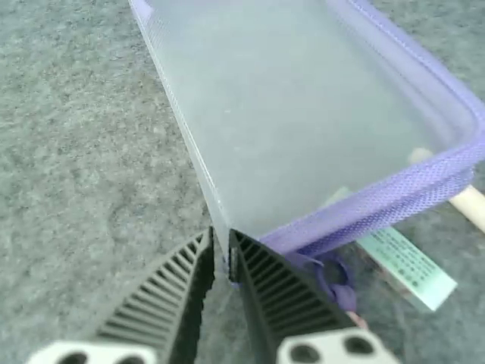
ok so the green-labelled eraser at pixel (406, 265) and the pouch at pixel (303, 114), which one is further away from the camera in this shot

Between the green-labelled eraser at pixel (406, 265) and the pouch at pixel (303, 114), the one lying at greater depth is the pouch.

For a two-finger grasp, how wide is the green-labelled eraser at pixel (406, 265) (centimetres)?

For the green-labelled eraser at pixel (406, 265), the width is 2.0 cm.

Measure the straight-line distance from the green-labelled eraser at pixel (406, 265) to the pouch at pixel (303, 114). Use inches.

The estimated distance from the pouch at pixel (303, 114) to the green-labelled eraser at pixel (406, 265) is 3.7 in.

